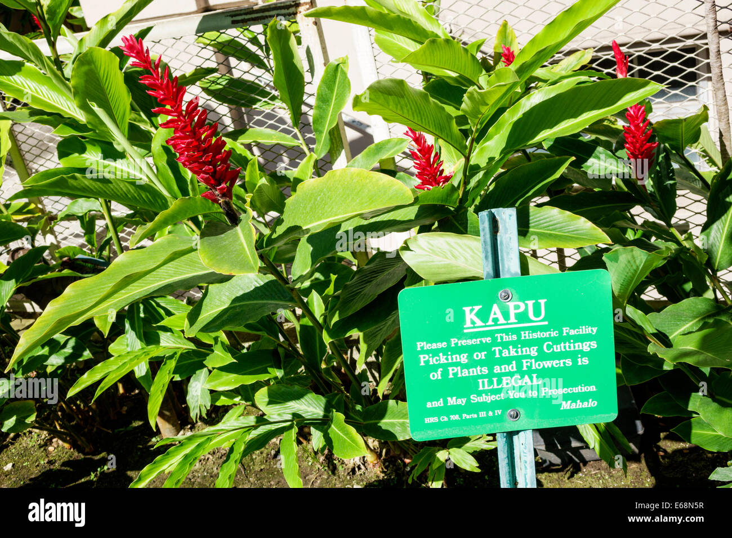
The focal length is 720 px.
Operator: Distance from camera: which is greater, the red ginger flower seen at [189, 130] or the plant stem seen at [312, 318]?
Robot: plant stem
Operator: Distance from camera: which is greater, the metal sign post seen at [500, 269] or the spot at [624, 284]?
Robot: spot at [624, 284]
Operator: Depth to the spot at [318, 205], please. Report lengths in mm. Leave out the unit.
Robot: 1086
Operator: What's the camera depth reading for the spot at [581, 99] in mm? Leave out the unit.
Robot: 1098
